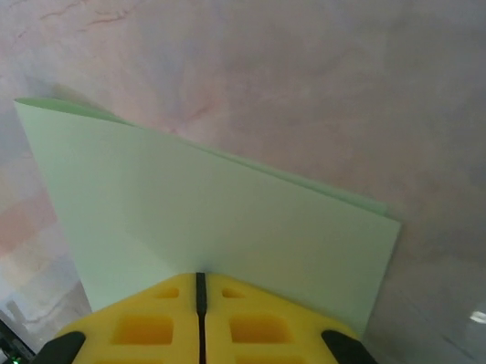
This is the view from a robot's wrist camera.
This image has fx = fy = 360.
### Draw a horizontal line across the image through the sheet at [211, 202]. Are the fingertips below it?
yes

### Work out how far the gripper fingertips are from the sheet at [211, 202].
around 32 mm

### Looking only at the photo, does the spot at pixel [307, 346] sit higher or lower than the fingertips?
lower

